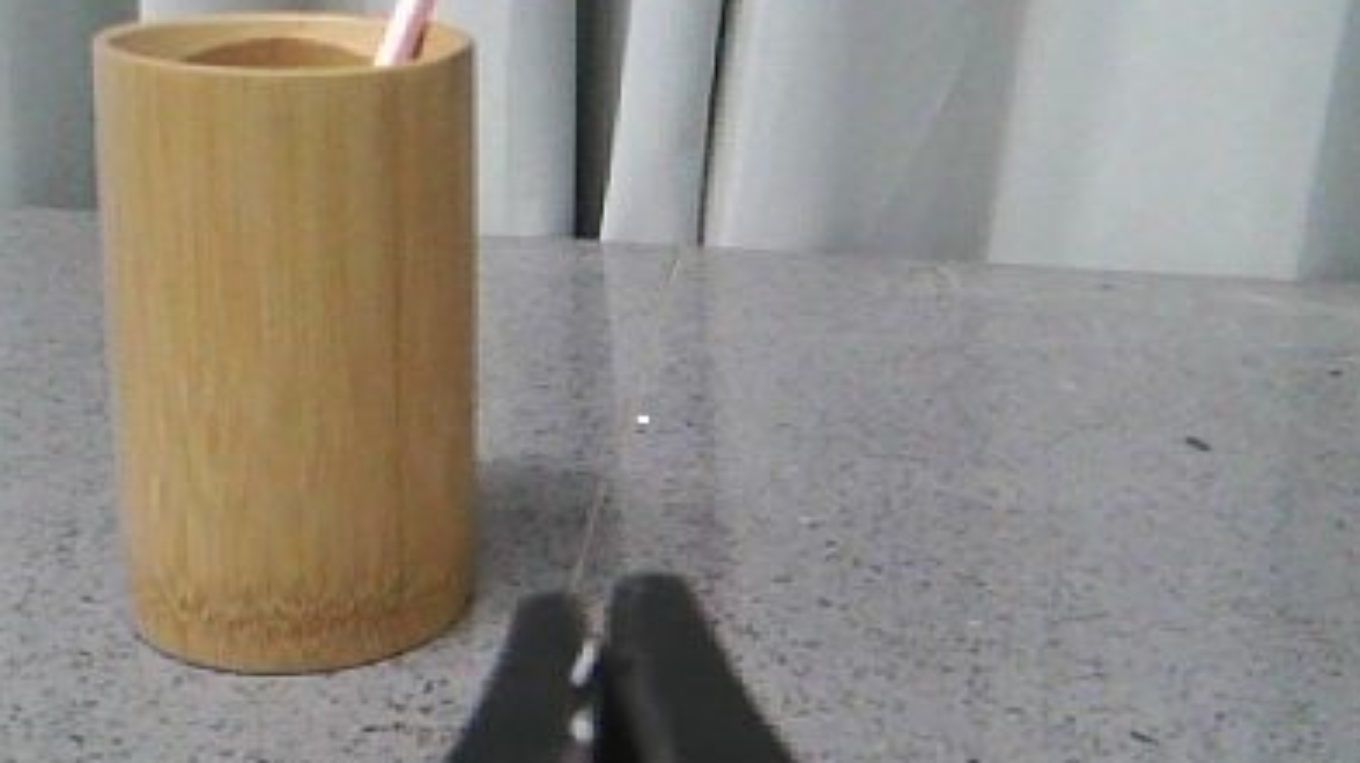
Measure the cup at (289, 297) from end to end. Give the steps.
True size ~ 14.8 cm
Endpoints: (281, 14), (300, 669)
Size in pixels = sqrt((300 - 281)**2 + (669 - 14)**2) = 655 px
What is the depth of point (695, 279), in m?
0.651
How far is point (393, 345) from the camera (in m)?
0.342
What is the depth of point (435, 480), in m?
0.360
